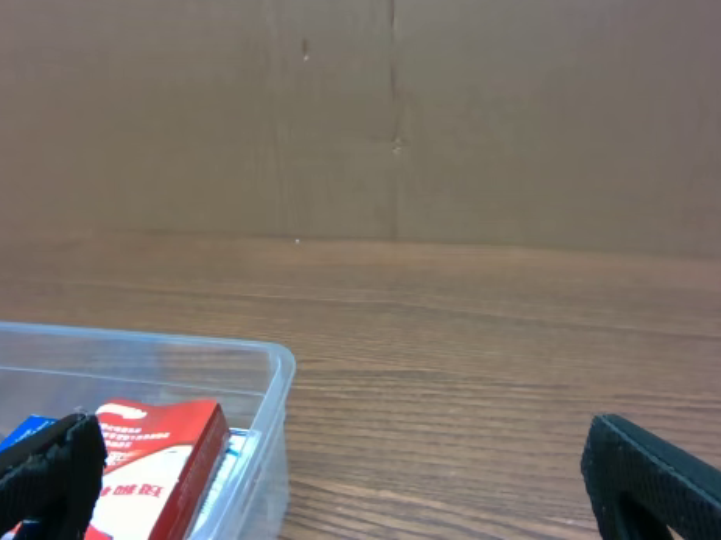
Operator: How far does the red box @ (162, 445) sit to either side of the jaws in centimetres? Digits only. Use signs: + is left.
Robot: 8.7
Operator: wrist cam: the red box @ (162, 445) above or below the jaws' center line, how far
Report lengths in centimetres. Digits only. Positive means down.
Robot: 11.7
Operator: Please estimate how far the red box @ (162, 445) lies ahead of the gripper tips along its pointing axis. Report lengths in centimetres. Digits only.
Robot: 11.6
